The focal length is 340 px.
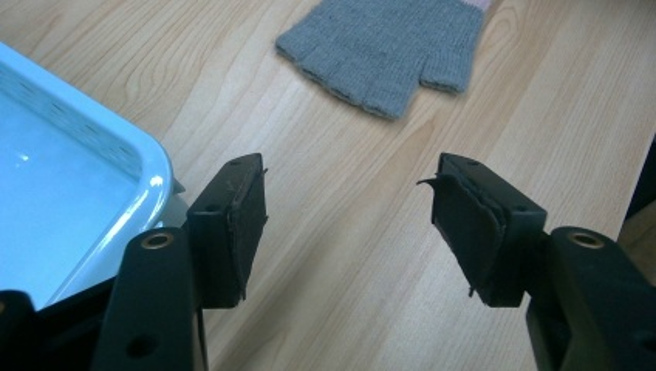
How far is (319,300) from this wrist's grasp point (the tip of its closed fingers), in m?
0.09

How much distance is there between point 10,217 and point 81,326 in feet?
0.50

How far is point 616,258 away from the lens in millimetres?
65

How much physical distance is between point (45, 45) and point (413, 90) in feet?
0.75

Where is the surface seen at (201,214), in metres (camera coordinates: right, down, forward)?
(-0.028, 0.006, 0.075)

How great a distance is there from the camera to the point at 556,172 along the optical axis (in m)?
0.20

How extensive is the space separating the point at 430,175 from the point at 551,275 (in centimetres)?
12.7

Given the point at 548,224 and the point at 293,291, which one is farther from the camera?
the point at 548,224

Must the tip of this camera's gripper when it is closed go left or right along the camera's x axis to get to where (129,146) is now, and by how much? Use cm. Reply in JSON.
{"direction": "left", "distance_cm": 6.3}

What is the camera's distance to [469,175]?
3.63 inches

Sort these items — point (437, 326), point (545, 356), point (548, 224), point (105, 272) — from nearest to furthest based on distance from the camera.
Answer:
point (545, 356)
point (105, 272)
point (437, 326)
point (548, 224)

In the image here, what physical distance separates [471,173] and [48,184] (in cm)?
20.3

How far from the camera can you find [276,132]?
0.640ft

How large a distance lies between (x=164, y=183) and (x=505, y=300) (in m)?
0.10

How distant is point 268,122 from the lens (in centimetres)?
19.7

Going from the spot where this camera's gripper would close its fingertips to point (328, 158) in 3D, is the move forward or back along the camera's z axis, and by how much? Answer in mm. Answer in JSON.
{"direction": "forward", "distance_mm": 84}

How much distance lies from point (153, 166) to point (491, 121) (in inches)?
7.52

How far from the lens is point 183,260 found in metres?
0.07

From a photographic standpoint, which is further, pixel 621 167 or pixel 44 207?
pixel 621 167

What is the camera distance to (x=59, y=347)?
0.198ft

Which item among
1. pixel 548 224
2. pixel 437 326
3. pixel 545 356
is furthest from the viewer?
pixel 548 224

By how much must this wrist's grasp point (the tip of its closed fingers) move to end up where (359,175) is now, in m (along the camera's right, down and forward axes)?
(0.013, -0.001, 0.081)

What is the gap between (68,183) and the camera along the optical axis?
0.17 m

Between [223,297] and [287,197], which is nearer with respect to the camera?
[223,297]

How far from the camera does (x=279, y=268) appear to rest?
169 millimetres

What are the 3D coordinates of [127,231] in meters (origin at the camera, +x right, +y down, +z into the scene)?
(-0.054, 0.012, 0.089)

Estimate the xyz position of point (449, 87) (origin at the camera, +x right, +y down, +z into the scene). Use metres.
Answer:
(0.075, -0.061, 0.207)
